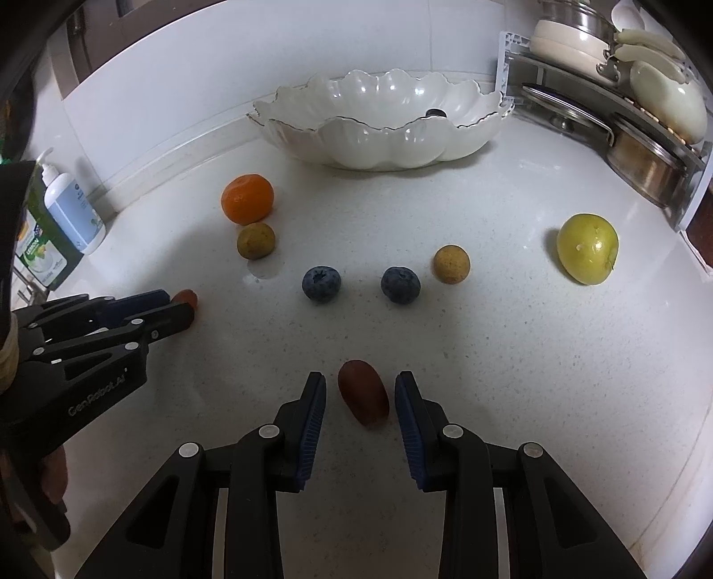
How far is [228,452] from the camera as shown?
6.7 centimetres

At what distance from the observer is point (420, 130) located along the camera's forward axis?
15.9cm

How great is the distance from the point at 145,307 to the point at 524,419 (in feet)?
0.764

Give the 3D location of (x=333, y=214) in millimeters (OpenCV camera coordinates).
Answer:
(-21, -71, 205)

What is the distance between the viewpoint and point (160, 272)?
19.6 centimetres

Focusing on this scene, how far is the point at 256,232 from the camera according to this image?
17.3cm

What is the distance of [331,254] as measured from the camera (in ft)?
0.593

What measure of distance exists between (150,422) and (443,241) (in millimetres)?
229

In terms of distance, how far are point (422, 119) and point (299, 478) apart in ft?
0.652

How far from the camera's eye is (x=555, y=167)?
23.9cm

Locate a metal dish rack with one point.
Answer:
(624, 102)

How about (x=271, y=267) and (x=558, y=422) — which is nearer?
(x=558, y=422)

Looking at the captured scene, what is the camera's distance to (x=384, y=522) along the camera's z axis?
93 mm

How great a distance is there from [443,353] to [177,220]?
0.948 ft

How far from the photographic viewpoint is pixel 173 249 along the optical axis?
0.212 meters

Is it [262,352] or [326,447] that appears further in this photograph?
[262,352]

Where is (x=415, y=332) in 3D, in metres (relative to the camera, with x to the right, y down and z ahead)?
(0.030, 0.013, 0.144)

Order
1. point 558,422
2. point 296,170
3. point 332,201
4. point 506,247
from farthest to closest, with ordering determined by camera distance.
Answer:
1. point 296,170
2. point 332,201
3. point 506,247
4. point 558,422
